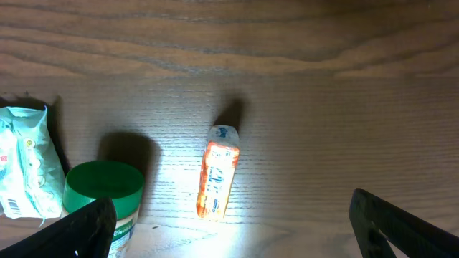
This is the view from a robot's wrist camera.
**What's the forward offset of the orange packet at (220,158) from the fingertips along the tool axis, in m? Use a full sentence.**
Counting only the direction the gripper points, the orange packet at (220,158) is ahead of the jaw tips by 0.088 meters.

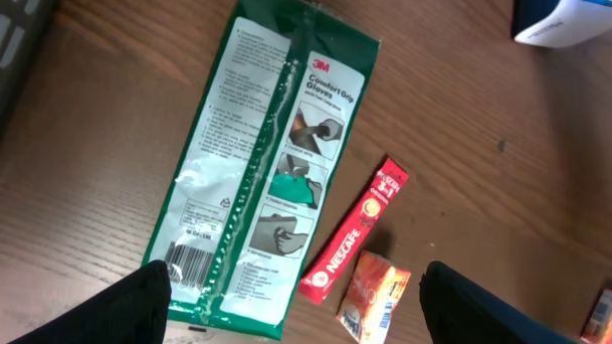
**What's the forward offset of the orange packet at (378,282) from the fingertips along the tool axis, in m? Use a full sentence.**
Counting only the direction the gripper points, the orange packet at (378,282) is ahead of the jaw tips by 0.140 meters.

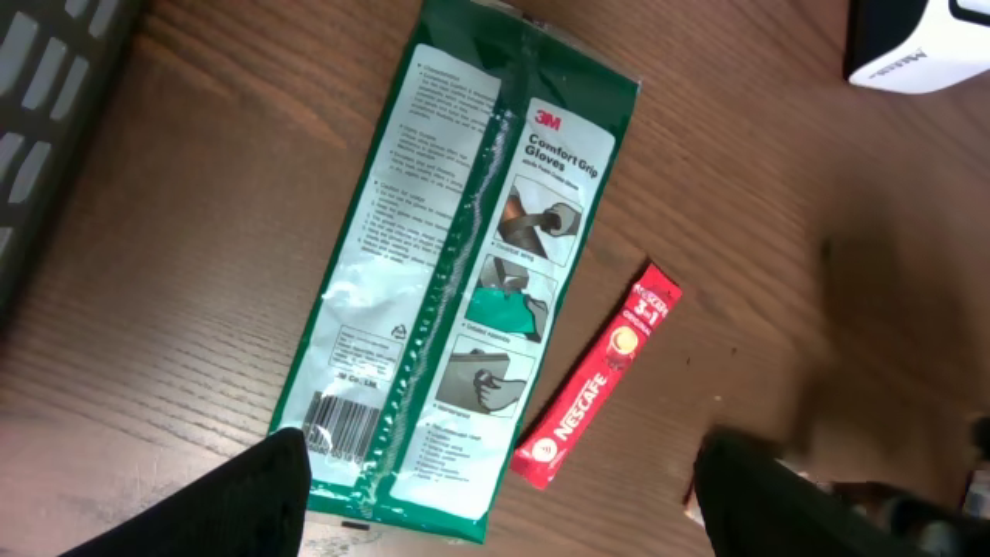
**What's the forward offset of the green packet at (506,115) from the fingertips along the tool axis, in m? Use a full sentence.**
Counting only the direction the gripper points, the green packet at (506,115) is ahead of the jaw tips by 0.224 meters.

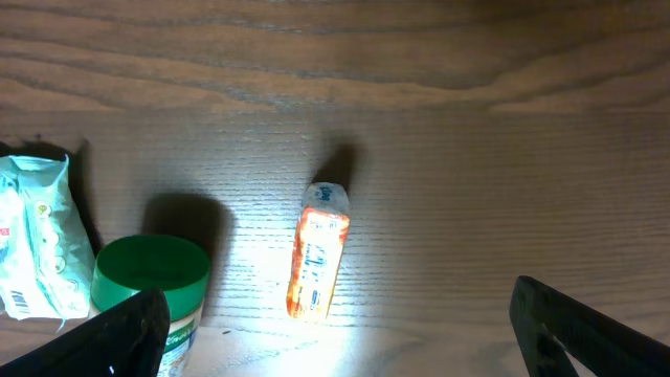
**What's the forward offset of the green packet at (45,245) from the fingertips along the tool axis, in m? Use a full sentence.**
Counting only the direction the gripper points, the green packet at (45,245) is ahead of the jaw tips by 0.109 meters.

